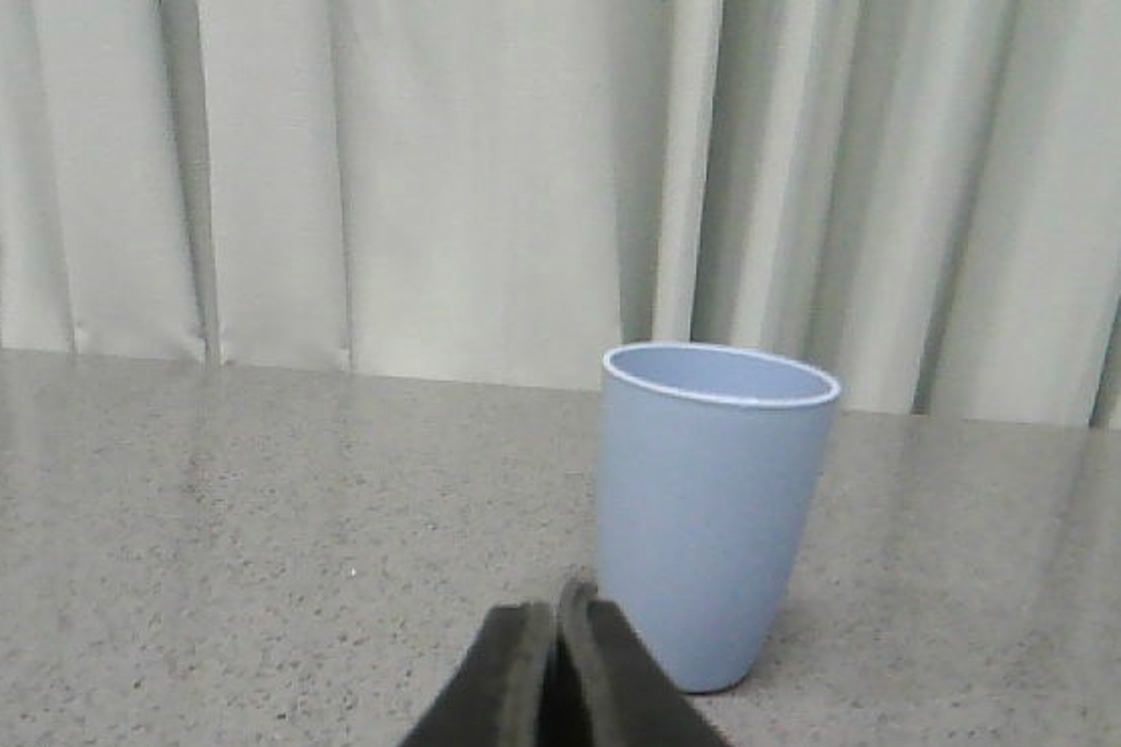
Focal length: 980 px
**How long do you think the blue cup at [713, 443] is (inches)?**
Maybe 4.8 in.

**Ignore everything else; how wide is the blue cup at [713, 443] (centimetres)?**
Maybe 6.6 cm.

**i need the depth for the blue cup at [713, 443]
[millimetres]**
292 mm or so.

